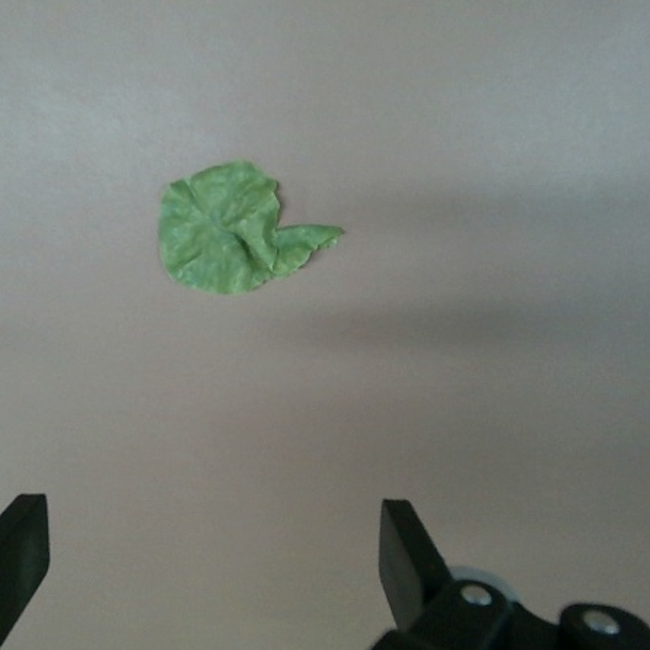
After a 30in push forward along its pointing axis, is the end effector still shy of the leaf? no
